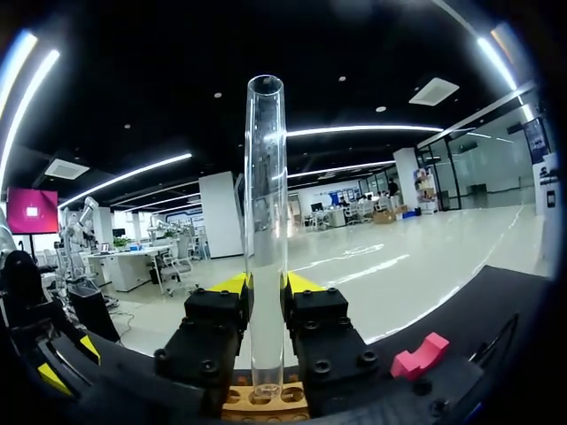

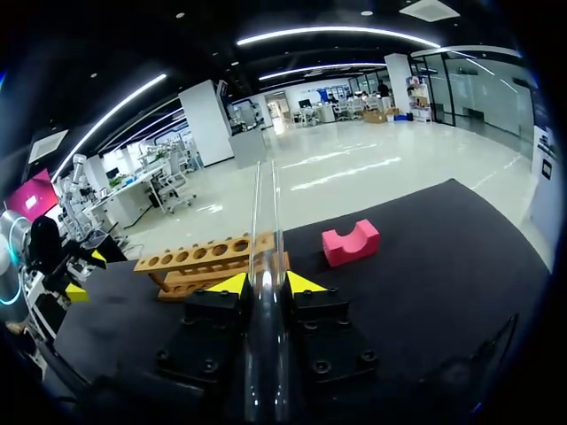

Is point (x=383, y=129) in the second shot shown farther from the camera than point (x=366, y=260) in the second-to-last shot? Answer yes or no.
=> Yes.
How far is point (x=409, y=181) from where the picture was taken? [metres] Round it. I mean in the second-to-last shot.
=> 5.1
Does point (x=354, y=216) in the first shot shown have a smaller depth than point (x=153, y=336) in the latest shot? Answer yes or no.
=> No.
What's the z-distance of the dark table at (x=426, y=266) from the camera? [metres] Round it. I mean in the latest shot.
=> 0.2
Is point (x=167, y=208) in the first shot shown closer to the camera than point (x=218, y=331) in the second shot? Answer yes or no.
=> No.
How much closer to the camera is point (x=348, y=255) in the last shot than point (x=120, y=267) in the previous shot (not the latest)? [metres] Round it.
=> 2.2
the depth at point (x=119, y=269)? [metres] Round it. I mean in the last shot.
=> 0.4
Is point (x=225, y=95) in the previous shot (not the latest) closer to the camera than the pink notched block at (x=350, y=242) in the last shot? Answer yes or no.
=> No.
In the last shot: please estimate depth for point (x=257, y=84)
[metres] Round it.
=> 5.2
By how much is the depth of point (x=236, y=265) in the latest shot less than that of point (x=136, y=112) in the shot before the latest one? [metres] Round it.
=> 1.6
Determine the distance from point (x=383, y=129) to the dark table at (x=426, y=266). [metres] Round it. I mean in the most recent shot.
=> 5.1
